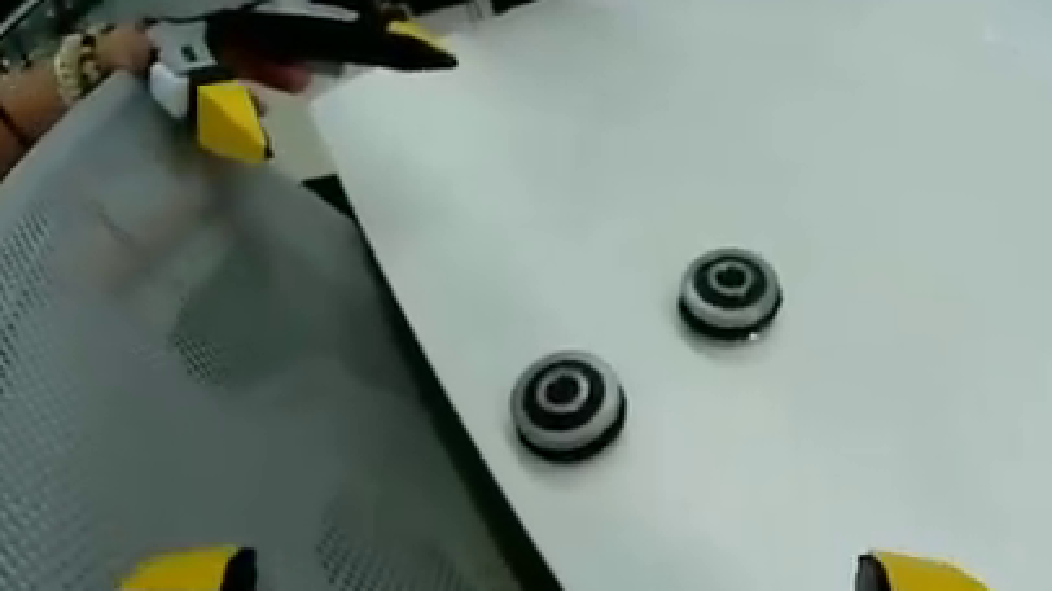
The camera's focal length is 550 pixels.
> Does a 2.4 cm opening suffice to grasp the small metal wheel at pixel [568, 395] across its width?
no
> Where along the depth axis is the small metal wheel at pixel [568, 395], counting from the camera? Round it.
20 cm
